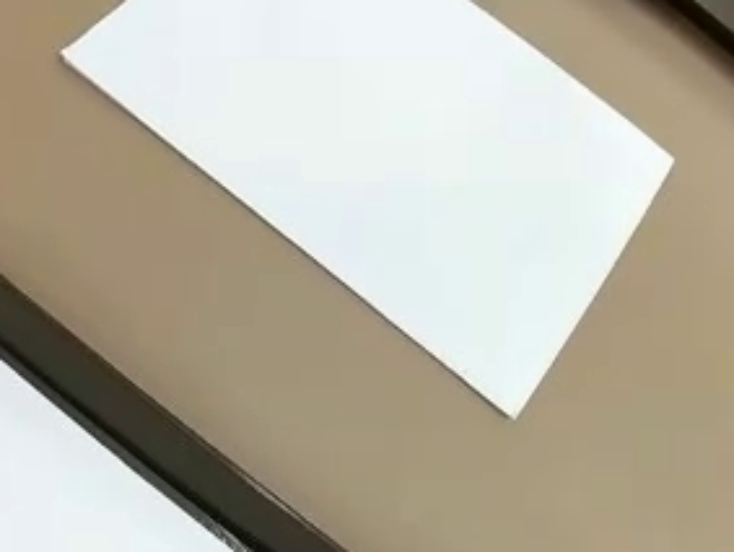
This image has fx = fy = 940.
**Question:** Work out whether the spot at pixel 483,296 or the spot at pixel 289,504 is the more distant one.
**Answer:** The spot at pixel 483,296.

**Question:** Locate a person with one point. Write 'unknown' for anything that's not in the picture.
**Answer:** unknown

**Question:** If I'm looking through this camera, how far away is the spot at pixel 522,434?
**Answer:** Roughly 0.458 m.

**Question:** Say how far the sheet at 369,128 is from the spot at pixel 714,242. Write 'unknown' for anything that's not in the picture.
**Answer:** Roughly 0.223 m.

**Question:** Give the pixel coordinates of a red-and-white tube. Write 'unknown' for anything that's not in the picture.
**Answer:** unknown

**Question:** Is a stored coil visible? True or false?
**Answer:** False.

